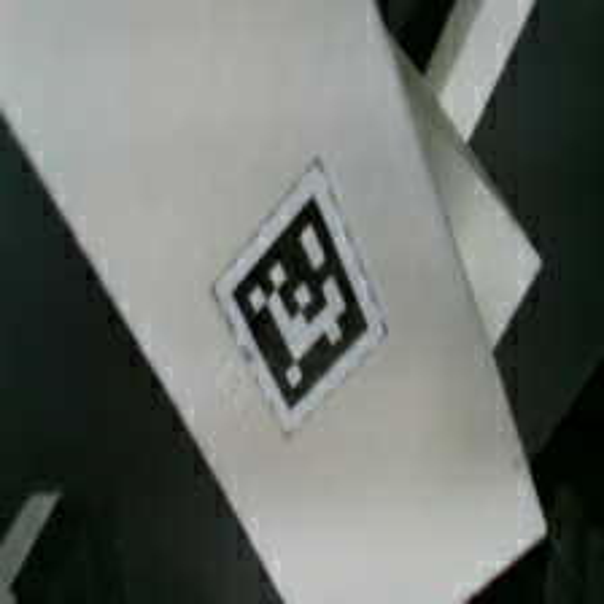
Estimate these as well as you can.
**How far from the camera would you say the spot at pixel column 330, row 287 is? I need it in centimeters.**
8.1

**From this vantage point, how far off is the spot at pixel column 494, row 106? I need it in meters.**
0.243

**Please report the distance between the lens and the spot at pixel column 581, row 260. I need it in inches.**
10.6

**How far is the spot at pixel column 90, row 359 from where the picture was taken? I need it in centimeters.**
27.8

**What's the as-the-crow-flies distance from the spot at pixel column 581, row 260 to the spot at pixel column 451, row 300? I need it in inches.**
9.4

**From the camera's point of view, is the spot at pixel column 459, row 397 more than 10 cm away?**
No.

